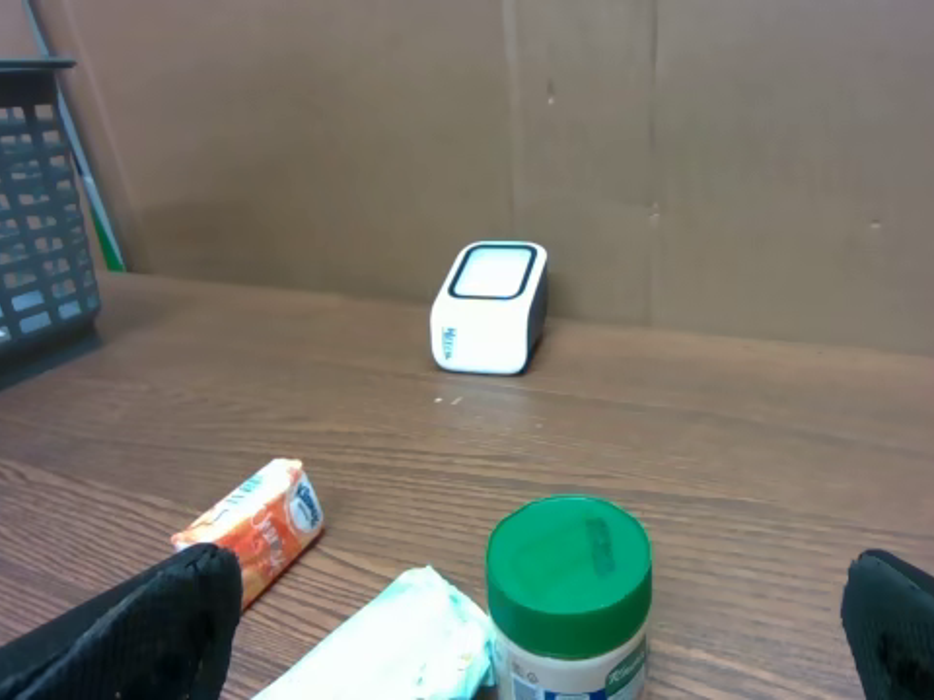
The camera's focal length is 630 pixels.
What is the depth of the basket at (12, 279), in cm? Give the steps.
Physical size ≈ 26.1 cm
Edge pixels: (13, 61), (13, 354)
Size in the image = 354 - 61 = 293 px
Depth = focal length * physical size / size in the image = 630 * 26.1 / 293 = 56.1 cm
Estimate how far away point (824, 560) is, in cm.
34.6
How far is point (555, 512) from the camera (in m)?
0.27
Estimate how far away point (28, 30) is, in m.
0.90
